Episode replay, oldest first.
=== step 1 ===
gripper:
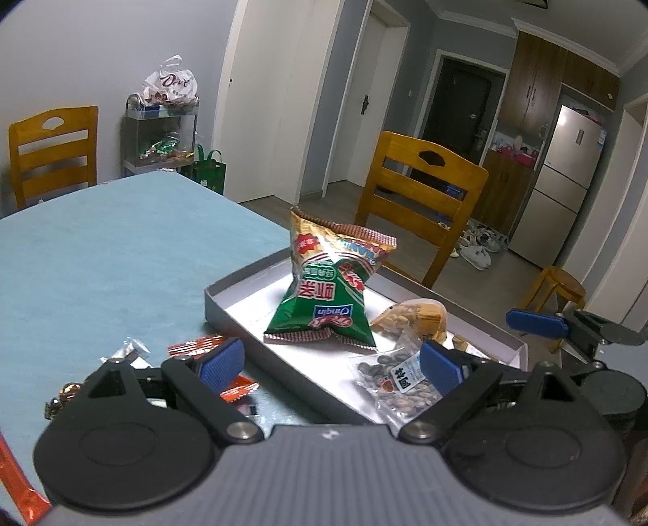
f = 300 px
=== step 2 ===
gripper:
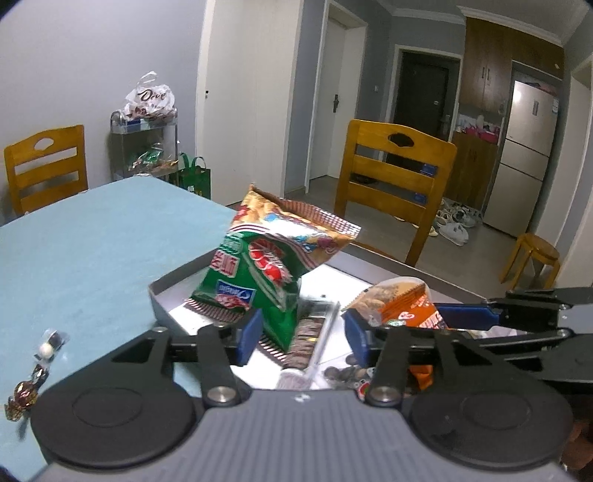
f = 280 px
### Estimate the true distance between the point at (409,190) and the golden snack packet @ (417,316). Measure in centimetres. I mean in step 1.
Roughly 91.7 cm

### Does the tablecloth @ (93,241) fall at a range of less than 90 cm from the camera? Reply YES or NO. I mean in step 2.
YES

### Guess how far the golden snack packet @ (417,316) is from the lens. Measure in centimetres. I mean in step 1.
Roughly 32.2 cm

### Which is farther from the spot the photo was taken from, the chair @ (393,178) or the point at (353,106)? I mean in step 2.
The point at (353,106)

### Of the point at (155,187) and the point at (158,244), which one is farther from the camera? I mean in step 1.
The point at (155,187)

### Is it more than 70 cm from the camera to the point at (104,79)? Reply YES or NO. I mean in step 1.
YES

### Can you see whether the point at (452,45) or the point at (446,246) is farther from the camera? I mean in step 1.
The point at (452,45)

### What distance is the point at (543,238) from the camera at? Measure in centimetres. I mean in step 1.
Roughly 305.7 cm

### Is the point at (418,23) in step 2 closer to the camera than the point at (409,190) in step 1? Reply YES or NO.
NO

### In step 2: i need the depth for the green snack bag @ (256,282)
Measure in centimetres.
Roughly 21.6 cm

